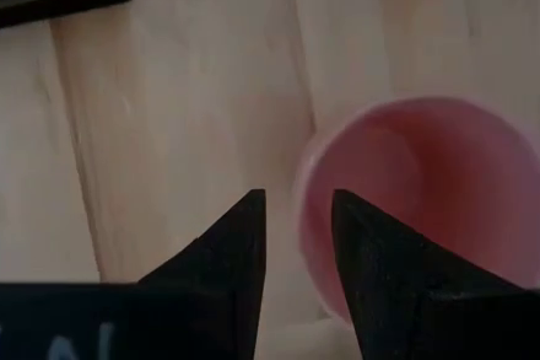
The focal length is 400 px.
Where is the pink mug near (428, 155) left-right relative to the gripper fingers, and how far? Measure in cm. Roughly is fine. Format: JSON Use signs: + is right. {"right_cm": 7}
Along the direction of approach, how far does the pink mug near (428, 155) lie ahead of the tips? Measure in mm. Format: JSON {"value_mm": 100}
